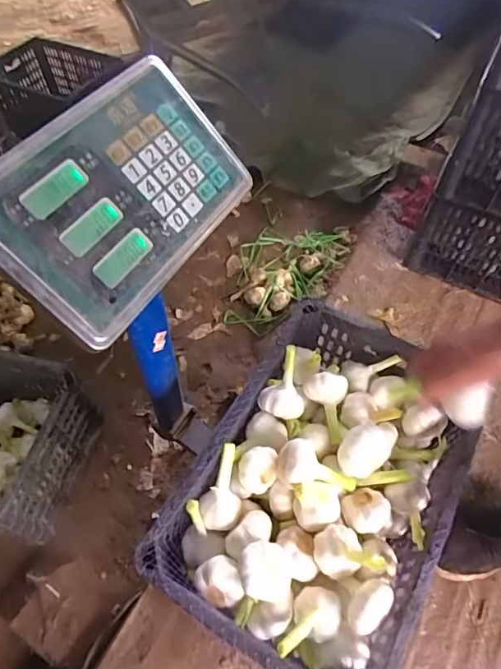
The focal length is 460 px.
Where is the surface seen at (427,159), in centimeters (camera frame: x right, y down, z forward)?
(55.9, -54.9, 147.1)

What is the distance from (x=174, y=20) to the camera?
4.949 feet

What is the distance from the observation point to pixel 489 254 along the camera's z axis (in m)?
1.052

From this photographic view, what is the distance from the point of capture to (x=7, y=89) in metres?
1.555

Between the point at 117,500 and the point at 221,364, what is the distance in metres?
0.381

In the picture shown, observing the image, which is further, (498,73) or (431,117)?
(431,117)

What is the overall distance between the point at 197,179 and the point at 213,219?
0.039 metres

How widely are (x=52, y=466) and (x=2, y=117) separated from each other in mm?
1205

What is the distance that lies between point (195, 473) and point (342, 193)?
1078 mm

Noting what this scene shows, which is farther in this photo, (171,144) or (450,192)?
(450,192)

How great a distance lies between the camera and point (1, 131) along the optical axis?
4.982 ft

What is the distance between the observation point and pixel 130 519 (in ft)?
3.037

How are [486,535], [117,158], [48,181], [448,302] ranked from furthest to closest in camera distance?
[448,302] → [486,535] → [117,158] → [48,181]

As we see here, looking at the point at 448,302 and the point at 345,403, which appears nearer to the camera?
the point at 345,403

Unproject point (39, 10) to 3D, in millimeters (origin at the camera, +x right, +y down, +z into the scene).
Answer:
(-998, -1532, 2201)

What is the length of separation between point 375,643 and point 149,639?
0.392 metres

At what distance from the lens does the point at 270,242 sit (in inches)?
52.49

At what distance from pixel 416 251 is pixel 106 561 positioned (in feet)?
3.182

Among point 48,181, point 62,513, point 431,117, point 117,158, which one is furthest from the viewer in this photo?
point 431,117

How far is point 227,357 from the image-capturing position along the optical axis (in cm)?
112.6

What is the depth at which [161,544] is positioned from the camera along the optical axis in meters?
0.522

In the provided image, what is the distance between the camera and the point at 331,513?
0.562 metres

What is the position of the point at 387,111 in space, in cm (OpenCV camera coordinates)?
(61.7, -100.3, 210.3)
